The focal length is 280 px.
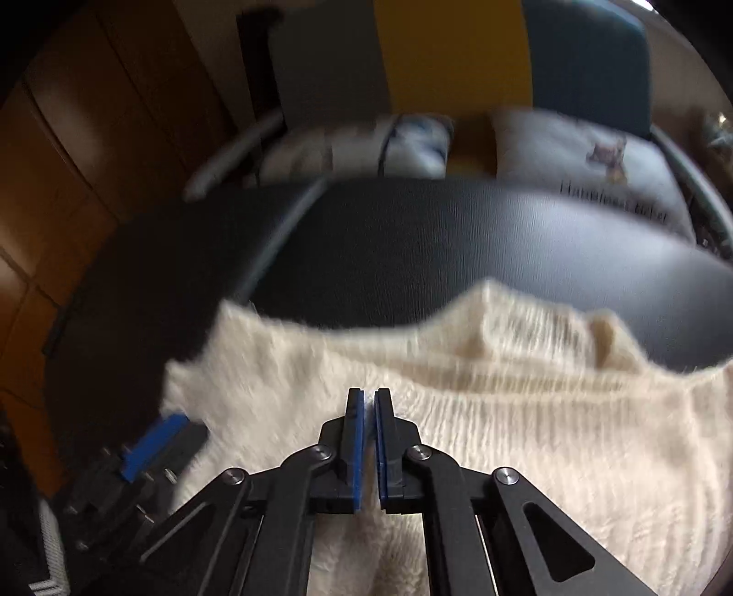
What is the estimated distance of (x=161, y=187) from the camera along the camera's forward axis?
836mm

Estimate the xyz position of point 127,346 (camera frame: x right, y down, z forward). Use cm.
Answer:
(-34.6, 3.7, 30.4)

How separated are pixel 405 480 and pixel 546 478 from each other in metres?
0.10

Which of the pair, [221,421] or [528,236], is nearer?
[221,421]

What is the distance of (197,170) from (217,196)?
822 mm

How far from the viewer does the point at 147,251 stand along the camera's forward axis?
1.462 feet

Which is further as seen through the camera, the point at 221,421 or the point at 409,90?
the point at 409,90

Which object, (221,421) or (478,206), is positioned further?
(478,206)

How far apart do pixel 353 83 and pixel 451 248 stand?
28.46 inches

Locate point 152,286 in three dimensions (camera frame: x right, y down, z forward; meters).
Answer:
(-0.343, -0.055, 0.360)

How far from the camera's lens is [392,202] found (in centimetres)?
30.3

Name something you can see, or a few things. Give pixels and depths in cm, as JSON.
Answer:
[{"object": "sweater", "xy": [504, 413], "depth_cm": 14.0}]

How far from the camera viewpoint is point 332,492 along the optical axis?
0.218 feet

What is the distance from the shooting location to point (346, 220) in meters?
0.30

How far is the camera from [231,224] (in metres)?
0.37

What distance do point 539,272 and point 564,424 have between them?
13.8cm

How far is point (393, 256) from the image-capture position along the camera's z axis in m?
0.26

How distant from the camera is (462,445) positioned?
0.426 feet
